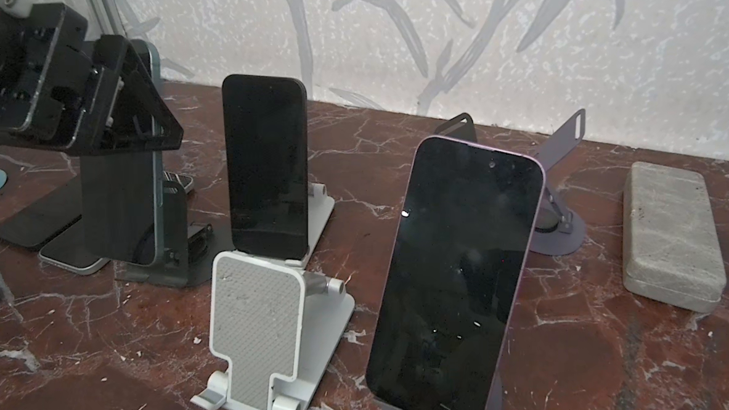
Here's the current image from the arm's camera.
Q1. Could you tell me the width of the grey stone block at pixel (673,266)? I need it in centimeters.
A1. 7.6 centimeters

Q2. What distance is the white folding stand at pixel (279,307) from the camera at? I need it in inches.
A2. 9.8 inches

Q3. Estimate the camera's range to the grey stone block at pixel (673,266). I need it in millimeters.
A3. 328 millimeters

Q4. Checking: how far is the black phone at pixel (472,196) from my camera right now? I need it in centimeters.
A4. 22.0 centimeters

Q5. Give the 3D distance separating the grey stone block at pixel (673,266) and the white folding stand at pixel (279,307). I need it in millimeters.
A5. 302 millimeters

